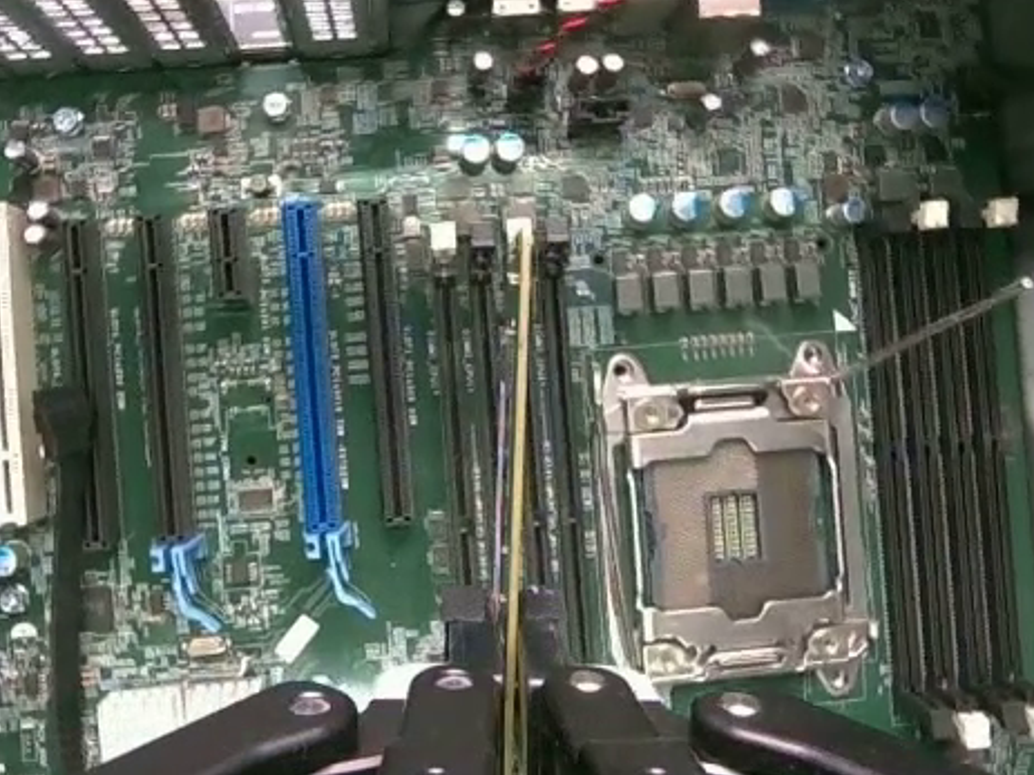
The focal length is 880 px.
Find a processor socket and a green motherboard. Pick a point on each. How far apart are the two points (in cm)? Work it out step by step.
Processor socket: at (731, 514), depth ≈ 25.2 cm
Green motherboard: at (423, 155), depth ≈ 25.3 cm
Offset across the image ≈ 13.6 cm
Depth offset = 25.3 − 25.2 = 0.1 cm
Total distance = √(offset across the image² + depth offset²) = √(13.6² + 0.1²) = 13.6 cm
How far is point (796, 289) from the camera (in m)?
0.253
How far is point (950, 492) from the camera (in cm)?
25.6
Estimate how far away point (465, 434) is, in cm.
25.0
